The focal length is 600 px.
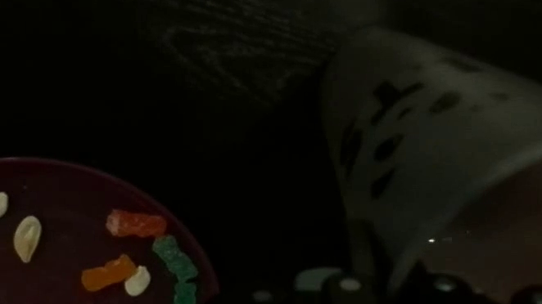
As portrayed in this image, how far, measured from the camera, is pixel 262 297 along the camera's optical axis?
4.67 inches

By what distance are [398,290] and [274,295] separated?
3.0 centimetres

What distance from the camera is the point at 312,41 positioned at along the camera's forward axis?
0.29 metres

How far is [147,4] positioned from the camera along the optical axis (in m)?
0.27

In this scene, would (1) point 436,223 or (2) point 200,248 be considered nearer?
(1) point 436,223

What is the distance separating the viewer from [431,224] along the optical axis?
12.9cm

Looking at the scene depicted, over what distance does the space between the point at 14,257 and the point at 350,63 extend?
0.656 feet

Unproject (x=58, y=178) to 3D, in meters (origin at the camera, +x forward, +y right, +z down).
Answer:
(0.290, -0.104, 0.013)

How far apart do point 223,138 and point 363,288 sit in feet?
0.63

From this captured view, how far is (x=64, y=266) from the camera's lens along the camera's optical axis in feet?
1.03

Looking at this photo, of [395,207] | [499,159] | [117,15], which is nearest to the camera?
[499,159]

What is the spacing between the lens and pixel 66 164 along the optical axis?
28.0 centimetres

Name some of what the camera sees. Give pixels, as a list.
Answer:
- translucent grey cup [482, 140]

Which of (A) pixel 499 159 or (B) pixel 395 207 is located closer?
(A) pixel 499 159

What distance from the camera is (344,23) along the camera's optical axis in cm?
28.5

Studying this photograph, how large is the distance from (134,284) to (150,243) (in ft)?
0.09

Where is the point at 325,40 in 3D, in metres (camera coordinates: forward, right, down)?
(0.288, 0.025, -0.052)

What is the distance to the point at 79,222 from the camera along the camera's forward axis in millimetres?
306
